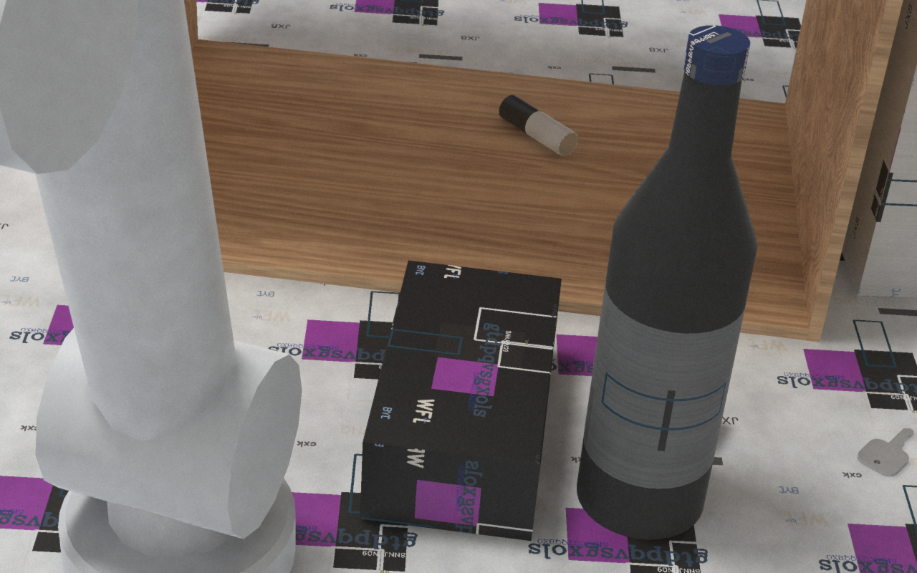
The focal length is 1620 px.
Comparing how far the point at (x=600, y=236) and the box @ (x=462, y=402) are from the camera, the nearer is the box @ (x=462, y=402).
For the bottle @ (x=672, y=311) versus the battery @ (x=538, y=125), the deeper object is the battery.
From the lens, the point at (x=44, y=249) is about 44.3 inches away.
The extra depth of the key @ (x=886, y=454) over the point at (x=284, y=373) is 6.6 inches.
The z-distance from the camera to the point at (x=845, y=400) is 41.1 inches.
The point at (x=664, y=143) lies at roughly 50.3 inches from the camera.
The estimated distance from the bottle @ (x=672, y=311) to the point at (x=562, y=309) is 10.6 inches.
